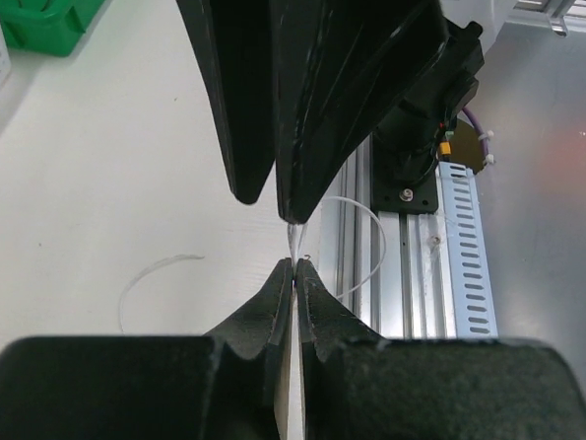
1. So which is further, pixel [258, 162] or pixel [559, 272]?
Pixel [559, 272] is further away.
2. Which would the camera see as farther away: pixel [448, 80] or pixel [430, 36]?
That would be pixel [448, 80].
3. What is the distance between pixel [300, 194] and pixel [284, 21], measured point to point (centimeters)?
Looks like 5.1 cm.
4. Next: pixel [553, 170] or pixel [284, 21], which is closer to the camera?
pixel [284, 21]
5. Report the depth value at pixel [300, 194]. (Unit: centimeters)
I'd say 12.6 cm.
